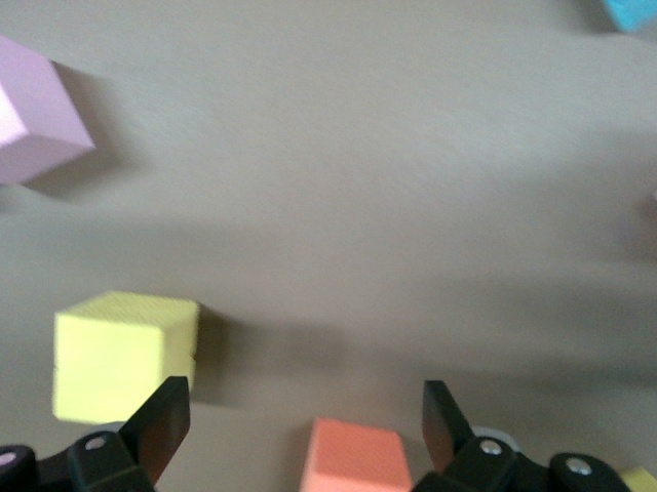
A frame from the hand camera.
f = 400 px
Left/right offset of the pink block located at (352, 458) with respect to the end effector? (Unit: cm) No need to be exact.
2 cm right
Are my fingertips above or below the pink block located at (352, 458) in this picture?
Above
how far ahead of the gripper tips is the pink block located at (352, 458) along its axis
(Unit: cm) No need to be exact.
~8 cm
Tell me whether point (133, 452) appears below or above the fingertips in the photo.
Below
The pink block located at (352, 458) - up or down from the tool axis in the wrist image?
Down
